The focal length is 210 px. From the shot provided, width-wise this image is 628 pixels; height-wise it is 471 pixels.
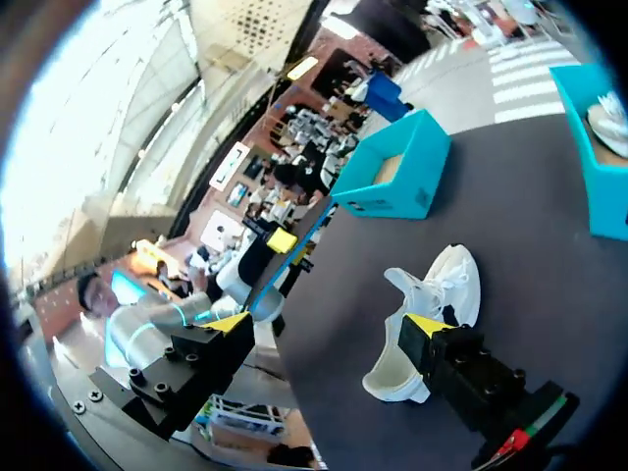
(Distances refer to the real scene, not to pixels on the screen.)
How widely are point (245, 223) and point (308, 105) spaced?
22.856 ft

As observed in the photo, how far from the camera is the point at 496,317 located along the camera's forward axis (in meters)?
0.230

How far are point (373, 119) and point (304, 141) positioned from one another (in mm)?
1731

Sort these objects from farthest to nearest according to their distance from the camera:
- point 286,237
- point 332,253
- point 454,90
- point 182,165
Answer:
1. point 182,165
2. point 454,90
3. point 332,253
4. point 286,237

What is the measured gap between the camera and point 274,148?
6.220m

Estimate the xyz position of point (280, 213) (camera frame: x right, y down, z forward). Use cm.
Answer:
(-62.3, -36.9, 265.5)

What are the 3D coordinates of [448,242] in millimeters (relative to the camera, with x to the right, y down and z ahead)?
(260, 3, 390)

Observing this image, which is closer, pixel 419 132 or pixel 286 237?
pixel 286 237

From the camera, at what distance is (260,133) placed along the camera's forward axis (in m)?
5.980

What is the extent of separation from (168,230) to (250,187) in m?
3.378

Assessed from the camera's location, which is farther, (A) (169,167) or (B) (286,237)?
(A) (169,167)

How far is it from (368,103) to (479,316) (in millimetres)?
3366

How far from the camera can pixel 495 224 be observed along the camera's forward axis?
30.2 centimetres

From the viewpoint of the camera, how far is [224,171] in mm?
5966

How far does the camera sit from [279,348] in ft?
2.532

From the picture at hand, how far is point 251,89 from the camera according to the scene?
5.234 meters

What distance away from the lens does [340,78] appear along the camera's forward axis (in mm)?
4774

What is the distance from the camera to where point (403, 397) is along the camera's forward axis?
23.0 cm

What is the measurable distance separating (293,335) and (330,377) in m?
0.307

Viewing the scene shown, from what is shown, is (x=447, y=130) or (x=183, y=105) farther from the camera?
(x=183, y=105)

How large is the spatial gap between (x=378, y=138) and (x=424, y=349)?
2.583 feet

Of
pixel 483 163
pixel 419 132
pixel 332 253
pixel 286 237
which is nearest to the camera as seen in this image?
pixel 286 237

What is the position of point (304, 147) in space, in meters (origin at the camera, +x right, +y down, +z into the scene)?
(-0.490, -2.008, 4.092)
